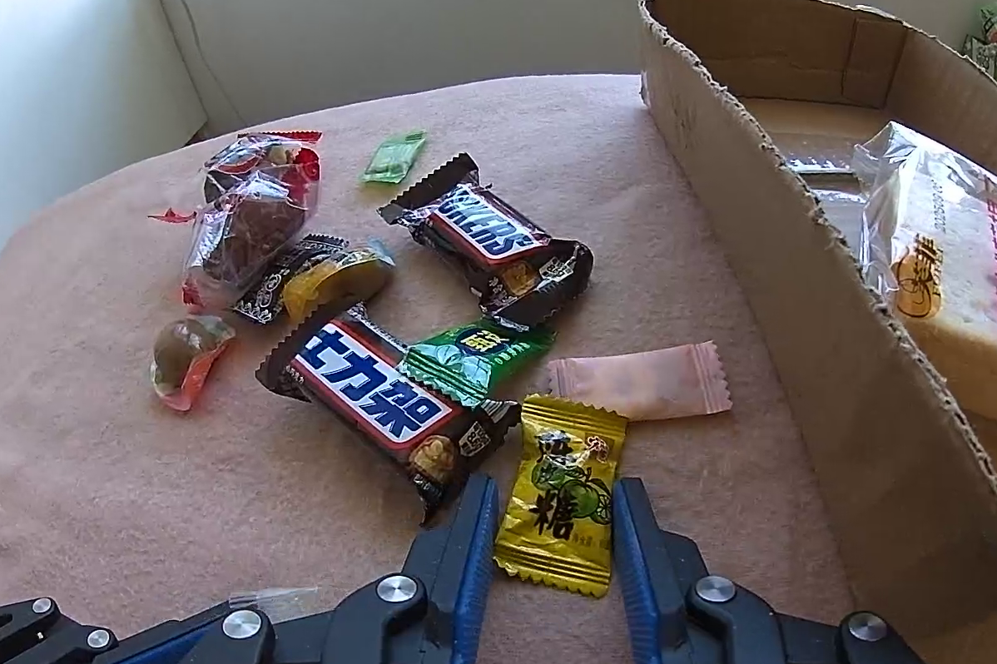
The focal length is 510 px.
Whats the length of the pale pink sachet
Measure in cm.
5
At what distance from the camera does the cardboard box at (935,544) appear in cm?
7
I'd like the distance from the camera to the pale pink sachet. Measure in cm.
14
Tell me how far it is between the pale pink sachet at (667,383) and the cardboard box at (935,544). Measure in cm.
8
